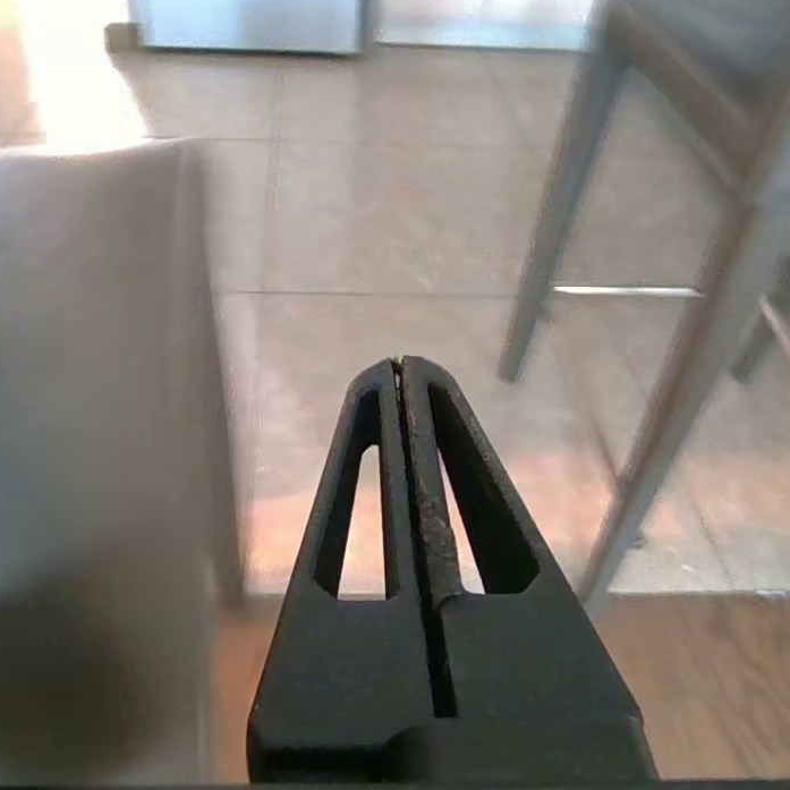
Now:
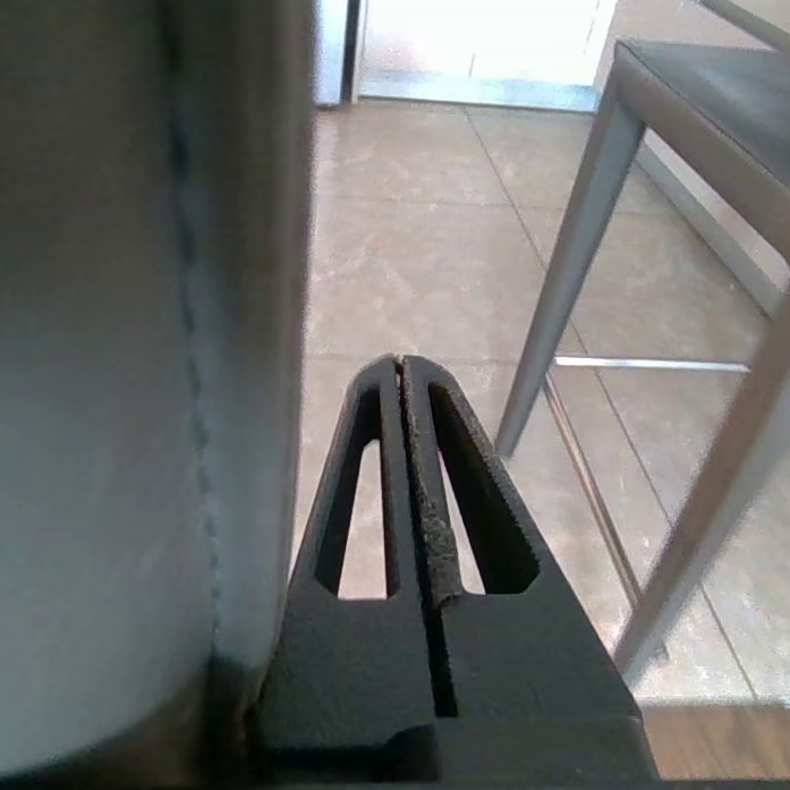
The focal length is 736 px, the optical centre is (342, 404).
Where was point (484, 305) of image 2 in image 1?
[496, 243]
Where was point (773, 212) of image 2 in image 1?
[723, 132]
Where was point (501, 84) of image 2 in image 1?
[519, 26]
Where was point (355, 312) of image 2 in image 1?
[372, 252]
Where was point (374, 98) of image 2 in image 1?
[392, 45]
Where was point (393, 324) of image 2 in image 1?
[409, 263]
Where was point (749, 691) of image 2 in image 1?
[729, 584]
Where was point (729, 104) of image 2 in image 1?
[697, 36]
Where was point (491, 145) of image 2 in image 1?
[508, 88]
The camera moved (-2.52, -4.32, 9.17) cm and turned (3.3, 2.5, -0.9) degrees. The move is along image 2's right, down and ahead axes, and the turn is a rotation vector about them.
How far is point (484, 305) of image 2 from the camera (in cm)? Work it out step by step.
In image 1: (496, 243)
Lens distortion: small
With the camera's turn undone = (496, 243) rotated by (-3.3, -2.5, 0.9) degrees = (463, 290)
Disparity in x = 463 - 484 = -21 px
Pixels from centre = 463 - 342 = 121 px
Depth = (focal length · move right - pixels from centre · move ahead) / disparity = (736 · (-2.52) - 121 · 9.17) / (-21) = (-1854.72 - 1109.57) / (-21) = -2964.29 / (-21) = 141.2 cm
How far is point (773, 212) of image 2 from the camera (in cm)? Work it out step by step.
In image 1: (723, 132)
Lens distortion: small
With the camera's turn undone = (723, 132) rotated by (-3.3, -2.5, 0.9) degrees = (680, 190)
Disparity in x = 680 - 773 = -93 px
Pixels from centre = 680 - 342 = 338 px
Depth = (focal length · move right - pixels from centre · move ahead) / disparity = (736 · (-2.52) - 338 · 9.17) / (-93) = (-1854.72 - 3099.46) / (-93) = -4954.18 / (-93) = 53.3 cm
